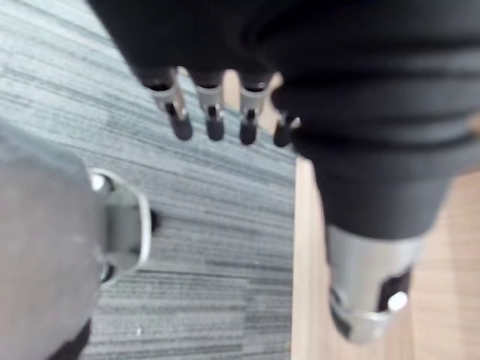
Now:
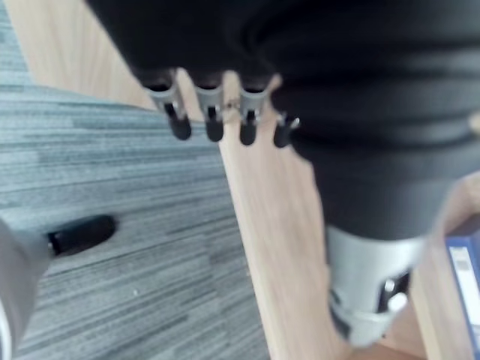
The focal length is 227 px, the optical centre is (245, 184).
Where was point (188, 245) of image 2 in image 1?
[226, 289]
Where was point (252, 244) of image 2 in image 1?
[307, 320]
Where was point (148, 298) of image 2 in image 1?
[151, 347]
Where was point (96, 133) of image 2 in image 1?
hidden
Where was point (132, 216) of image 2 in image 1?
[177, 224]
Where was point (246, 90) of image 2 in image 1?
on the gripper
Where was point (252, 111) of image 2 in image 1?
on the gripper
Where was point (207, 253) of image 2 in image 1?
[244, 310]
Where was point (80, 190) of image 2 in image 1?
[134, 171]
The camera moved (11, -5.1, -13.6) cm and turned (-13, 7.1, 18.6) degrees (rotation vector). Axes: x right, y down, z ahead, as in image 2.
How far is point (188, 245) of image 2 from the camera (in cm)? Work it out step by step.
In image 1: (226, 289)
Lens distortion: small
With the camera's turn undone = (226, 289) rotated by (13, -7.1, -18.6) degrees = (225, 238)
Parallax in x = 225 − 188 = 37 px
Pixels from centre = 225 − 245 = -20 px
Depth = (focal length × move right − pixels from centre × move ahead) / parallax = (227 × 11 − (-20) × (-13.6)) / 37 = (2497 − 272) / 37 = 2225 / 37 = 60.1 cm
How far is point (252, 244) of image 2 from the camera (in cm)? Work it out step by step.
In image 1: (307, 320)
Lens distortion: small
With the camera's turn undone = (307, 320) rotated by (13, -7.1, -18.6) degrees = (301, 237)
Parallax in x = 301 − 252 = 49 px
Pixels from centre = 301 − 245 = 56 px
Depth = (focal length × move right − pixels from centre × move ahead) / parallax = (227 × 11 − 56 × (-13.6)) / 49 = (2497 − (-761.6)) / 49 = 3258.6 / 49 = 66.5 cm
